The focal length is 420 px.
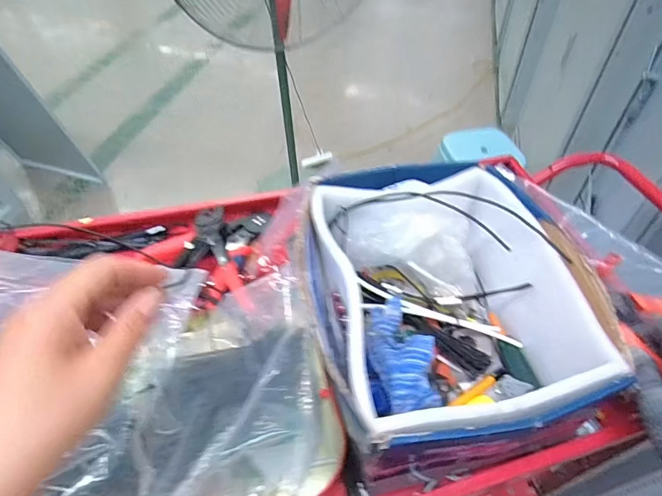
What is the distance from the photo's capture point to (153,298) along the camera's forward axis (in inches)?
11.30

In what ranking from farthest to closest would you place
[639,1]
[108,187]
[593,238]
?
[108,187], [639,1], [593,238]

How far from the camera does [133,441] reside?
0.365 meters

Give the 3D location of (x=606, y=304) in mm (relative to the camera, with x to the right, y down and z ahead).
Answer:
(231, 48, 325)

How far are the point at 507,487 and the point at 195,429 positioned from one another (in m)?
0.555

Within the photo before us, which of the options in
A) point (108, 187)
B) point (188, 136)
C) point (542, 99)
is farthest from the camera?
point (188, 136)

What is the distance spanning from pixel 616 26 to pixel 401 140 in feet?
3.833

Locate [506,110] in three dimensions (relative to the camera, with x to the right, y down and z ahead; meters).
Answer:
(0.934, -0.732, 2.114)

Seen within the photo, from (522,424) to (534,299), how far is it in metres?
0.157

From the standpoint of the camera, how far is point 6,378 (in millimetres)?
227

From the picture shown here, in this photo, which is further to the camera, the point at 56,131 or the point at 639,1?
the point at 56,131

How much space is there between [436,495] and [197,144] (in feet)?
7.244

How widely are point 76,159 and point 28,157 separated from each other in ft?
0.725

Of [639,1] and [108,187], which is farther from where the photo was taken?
[108,187]

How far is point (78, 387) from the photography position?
0.777 ft

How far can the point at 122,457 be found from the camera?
1.160 feet

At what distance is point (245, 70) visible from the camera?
7.553ft

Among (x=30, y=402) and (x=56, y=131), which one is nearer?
(x=30, y=402)

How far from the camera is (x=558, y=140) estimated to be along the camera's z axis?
1.355m

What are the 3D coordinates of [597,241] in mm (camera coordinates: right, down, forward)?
(341, -9, 497)

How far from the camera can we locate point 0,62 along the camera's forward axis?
1.586 m

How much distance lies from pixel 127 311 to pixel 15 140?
6.869 ft

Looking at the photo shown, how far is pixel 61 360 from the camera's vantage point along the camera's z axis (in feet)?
0.775
